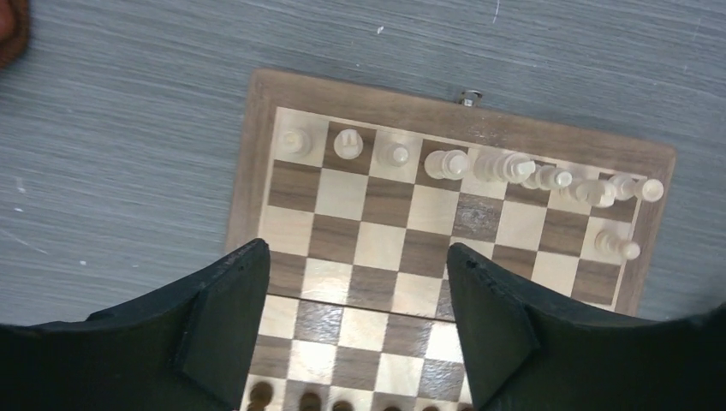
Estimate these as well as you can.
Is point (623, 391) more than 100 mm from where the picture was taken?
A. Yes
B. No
B
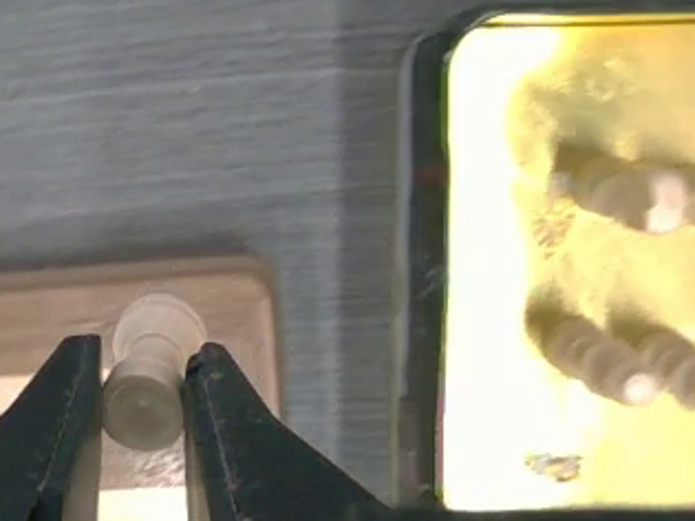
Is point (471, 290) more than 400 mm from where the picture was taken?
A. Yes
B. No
B
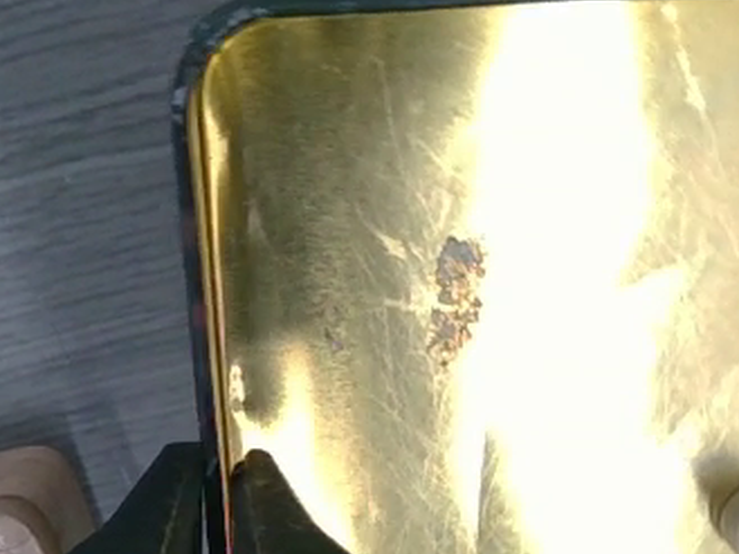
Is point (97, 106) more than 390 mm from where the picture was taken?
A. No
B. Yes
A
